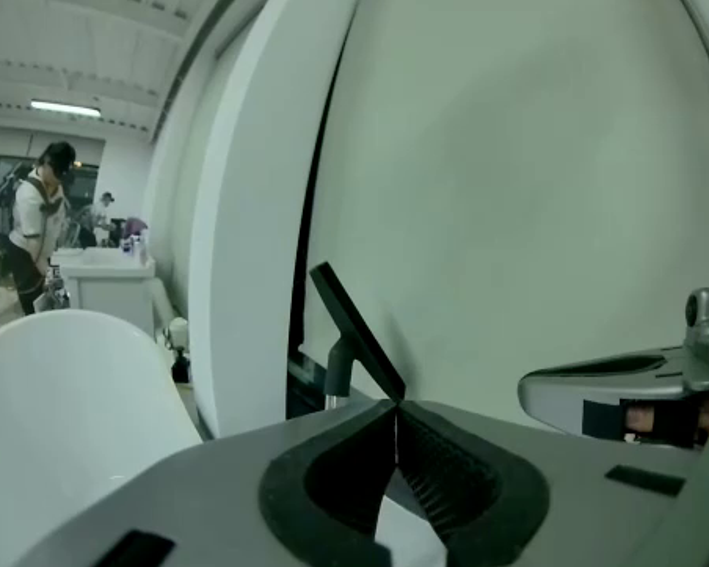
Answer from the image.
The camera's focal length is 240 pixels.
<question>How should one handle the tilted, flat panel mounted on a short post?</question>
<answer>Steady it by its post and avoid pressing hard on the flat panel, so that it does not tip or bend.</answer>
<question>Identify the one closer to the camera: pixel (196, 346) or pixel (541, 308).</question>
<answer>Pixel (541, 308)</answer>
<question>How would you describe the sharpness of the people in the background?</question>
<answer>Soft and lacking fine detail</answer>
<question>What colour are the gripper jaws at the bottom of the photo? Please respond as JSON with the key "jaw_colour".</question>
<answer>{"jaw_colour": "black"}</answer>
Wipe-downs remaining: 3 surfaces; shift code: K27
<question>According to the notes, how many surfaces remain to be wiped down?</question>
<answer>3 surfaces</answer>
